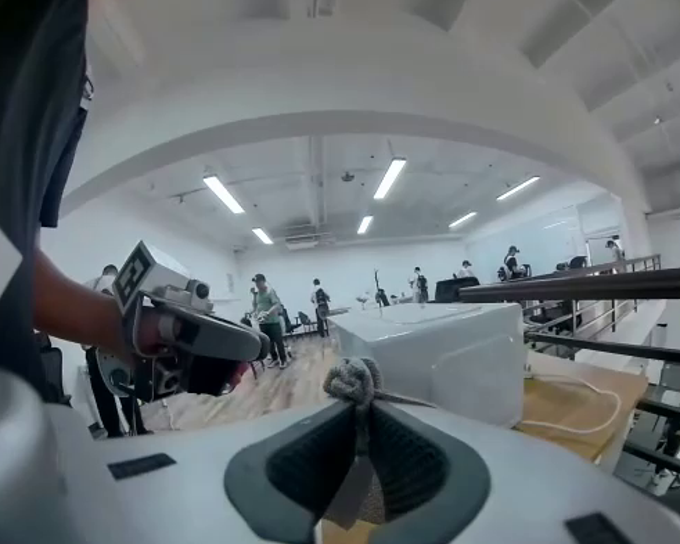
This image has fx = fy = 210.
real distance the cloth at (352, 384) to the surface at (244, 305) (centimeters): 642.0
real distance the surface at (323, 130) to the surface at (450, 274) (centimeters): 519.0
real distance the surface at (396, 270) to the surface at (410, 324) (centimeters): 539.1
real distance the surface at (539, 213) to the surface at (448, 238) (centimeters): 255.7
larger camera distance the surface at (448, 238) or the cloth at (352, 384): surface at (448, 238)
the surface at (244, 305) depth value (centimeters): 582.4
